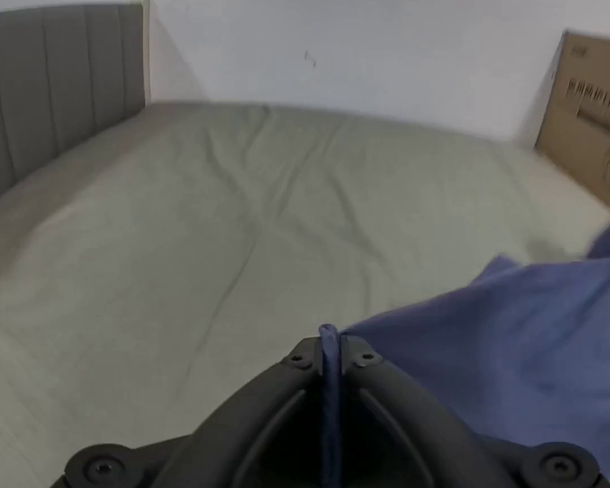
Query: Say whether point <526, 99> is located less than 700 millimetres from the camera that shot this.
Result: No.
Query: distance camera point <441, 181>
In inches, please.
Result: Around 24.8 inches.
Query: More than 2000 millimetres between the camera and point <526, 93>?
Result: No.
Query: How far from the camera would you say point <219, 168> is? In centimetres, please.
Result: Around 58.8 centimetres.
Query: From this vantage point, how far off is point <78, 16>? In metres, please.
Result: Around 0.532 metres.
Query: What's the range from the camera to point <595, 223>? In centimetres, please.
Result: Around 55.6 centimetres.
